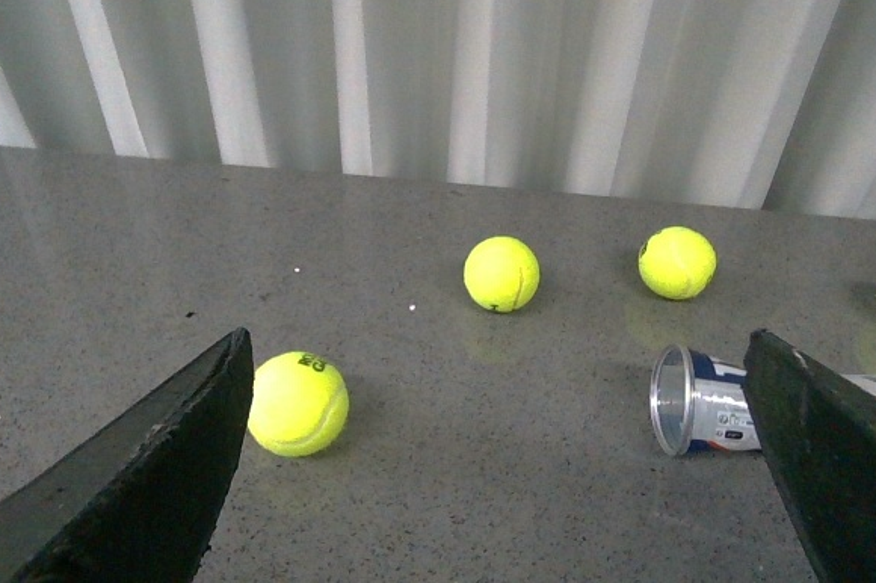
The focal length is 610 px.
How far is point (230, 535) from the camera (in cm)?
35.5
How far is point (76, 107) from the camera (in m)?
0.782
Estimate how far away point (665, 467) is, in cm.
41.4
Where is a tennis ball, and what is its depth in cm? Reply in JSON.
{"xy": [299, 397], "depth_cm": 38.0}
